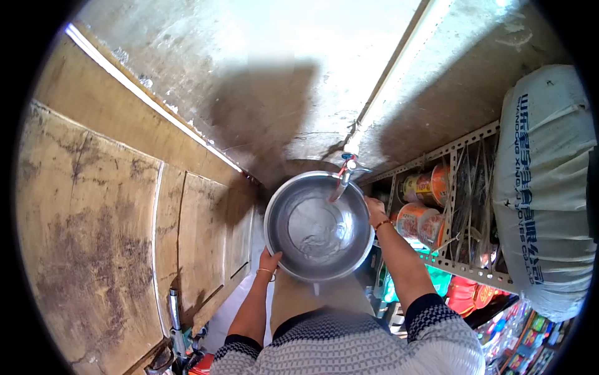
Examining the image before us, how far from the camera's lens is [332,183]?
2.455 ft

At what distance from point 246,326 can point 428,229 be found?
49.1cm

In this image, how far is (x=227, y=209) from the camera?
749mm

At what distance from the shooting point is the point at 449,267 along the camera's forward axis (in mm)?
302

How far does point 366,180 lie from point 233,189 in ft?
2.034

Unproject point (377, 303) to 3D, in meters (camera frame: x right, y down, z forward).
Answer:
(0.314, 0.500, 0.753)

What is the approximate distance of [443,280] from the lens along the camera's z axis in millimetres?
704

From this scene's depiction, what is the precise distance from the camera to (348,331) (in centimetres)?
25.1

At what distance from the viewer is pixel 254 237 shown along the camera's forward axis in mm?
1329

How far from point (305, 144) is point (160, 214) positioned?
47.6 centimetres

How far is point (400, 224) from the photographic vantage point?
550 mm

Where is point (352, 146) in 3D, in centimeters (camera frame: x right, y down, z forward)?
(11.1, -12.8, 48.3)

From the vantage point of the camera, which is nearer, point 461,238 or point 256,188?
point 461,238

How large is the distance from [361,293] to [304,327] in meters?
0.322

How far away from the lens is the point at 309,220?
0.729 metres

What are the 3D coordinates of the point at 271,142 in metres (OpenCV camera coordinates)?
(-0.123, -0.170, 0.591)

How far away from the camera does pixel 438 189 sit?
45.5cm

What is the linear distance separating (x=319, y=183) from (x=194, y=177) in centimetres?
45.5

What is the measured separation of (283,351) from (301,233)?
0.504m
